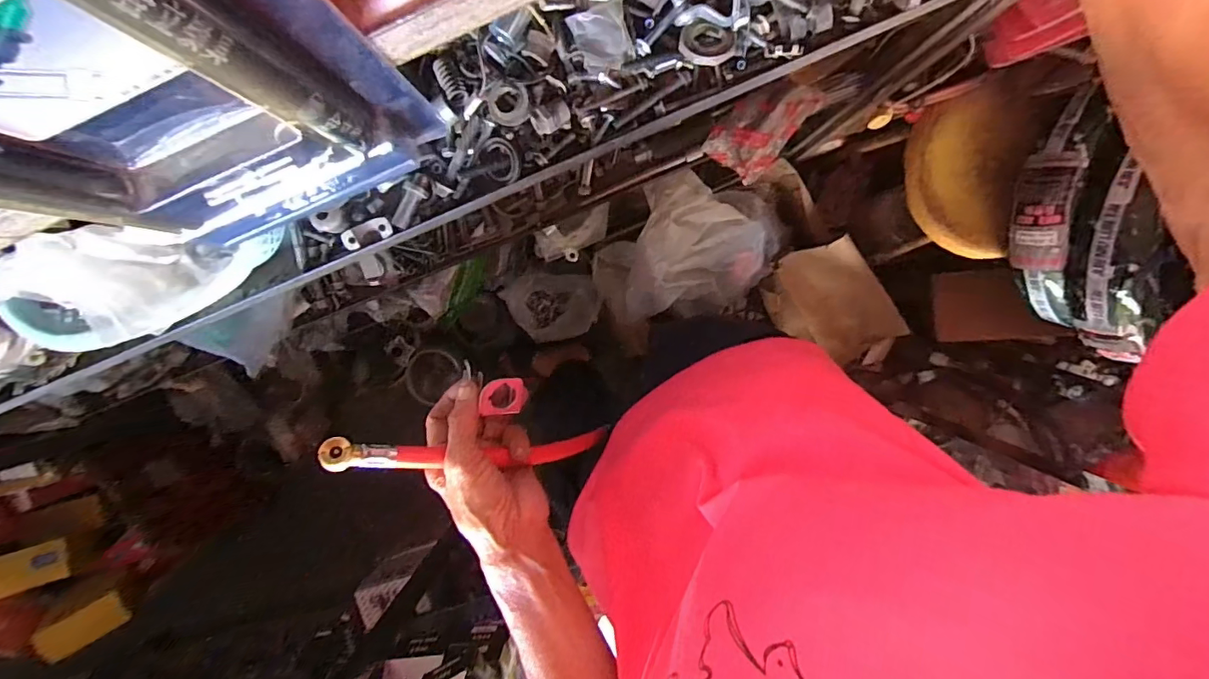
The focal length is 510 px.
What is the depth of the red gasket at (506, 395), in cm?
37.5
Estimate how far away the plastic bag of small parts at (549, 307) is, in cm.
106.1
